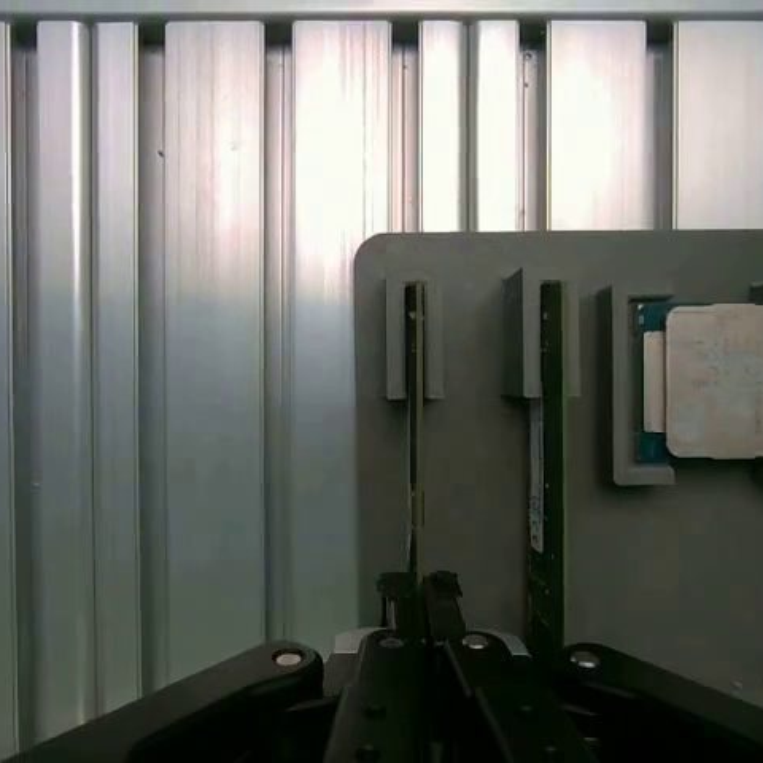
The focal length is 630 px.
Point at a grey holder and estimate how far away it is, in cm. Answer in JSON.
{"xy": [485, 526], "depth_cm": 18.8}
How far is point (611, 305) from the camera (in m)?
0.178
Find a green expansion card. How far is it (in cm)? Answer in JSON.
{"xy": [547, 479], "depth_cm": 16.9}
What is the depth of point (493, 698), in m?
0.087
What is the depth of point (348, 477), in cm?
19.4
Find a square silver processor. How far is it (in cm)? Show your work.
Position in the image: (732, 383)
Endpoints: (736, 304), (736, 458)
Size in pixels = 458 − 304 = 154 px
True size ≈ 4.3 cm
Depth = focal length × true size ÷ size in pixels = 630 × 4.3 ÷ 154 = 17.6 cm
